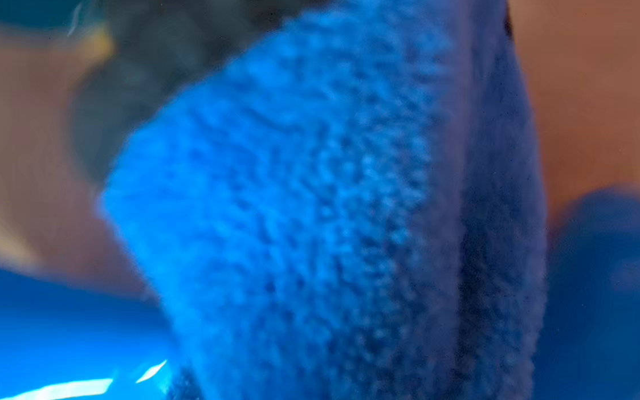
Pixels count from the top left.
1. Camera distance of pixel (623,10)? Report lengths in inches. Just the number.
5.7
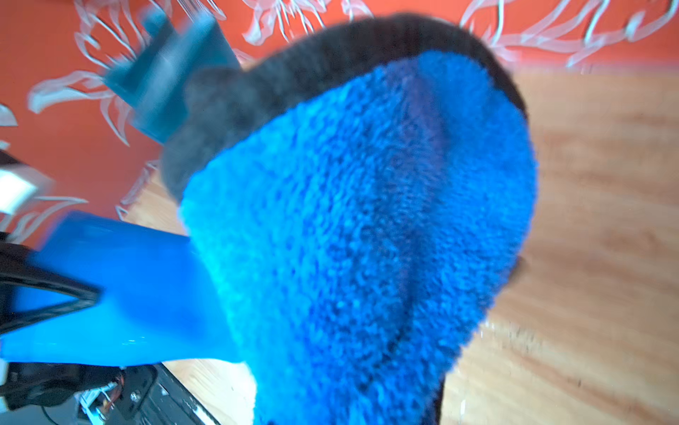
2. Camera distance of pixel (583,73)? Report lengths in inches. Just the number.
15.9
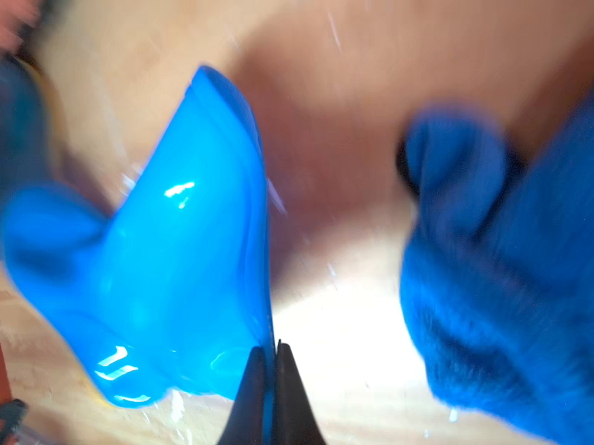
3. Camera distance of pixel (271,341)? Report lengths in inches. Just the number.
3.4
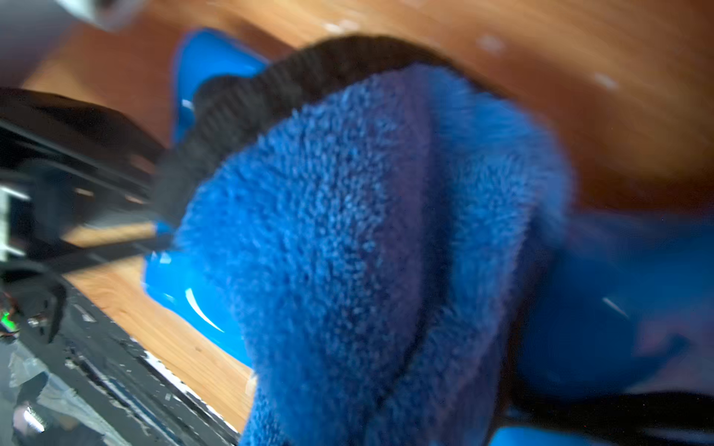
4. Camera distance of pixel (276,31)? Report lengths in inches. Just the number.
5.7
